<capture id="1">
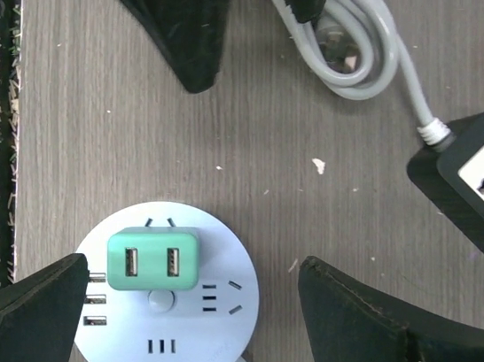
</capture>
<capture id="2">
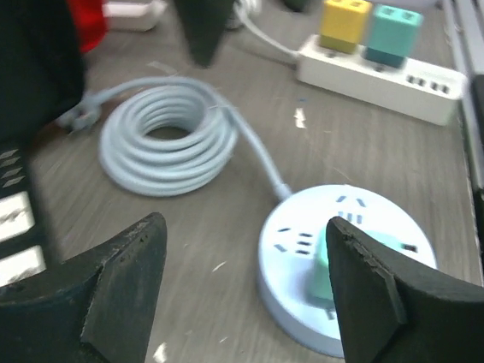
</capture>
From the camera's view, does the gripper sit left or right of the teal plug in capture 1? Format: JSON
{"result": "right"}
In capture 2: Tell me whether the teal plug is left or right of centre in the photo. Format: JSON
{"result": "right"}
